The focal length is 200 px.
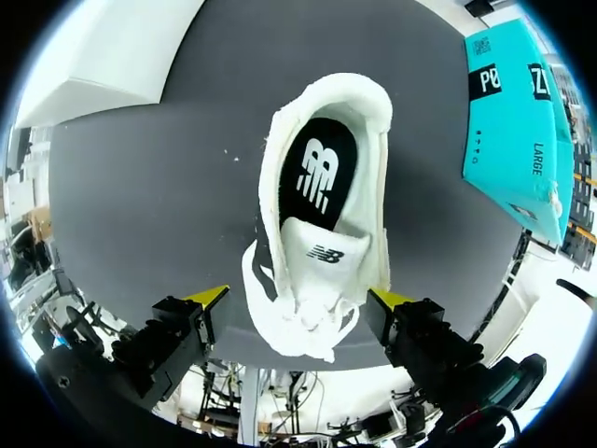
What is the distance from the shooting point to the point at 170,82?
15.2 cm

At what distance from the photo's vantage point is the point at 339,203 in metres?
0.17

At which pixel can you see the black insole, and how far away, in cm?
(319, 172), 15.7 cm

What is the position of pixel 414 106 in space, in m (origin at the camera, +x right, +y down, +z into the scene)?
(0.139, -0.137, 0.181)

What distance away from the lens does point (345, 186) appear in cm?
15.9

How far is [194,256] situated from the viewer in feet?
0.71

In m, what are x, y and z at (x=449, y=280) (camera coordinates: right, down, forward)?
(0.264, 0.107, 0.265)

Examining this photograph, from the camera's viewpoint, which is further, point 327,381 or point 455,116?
point 327,381

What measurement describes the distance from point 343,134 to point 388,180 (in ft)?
0.31

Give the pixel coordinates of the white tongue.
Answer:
[322,255]

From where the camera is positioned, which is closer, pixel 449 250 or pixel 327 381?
pixel 449 250

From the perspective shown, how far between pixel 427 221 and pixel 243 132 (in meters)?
0.25

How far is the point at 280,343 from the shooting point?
19.4 centimetres

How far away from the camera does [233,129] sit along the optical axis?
17.9cm

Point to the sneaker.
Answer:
(317, 281)

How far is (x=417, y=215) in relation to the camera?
0.729 ft

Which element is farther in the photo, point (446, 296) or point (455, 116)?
point (446, 296)

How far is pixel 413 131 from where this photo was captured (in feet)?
0.62

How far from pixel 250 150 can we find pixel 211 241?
0.11m
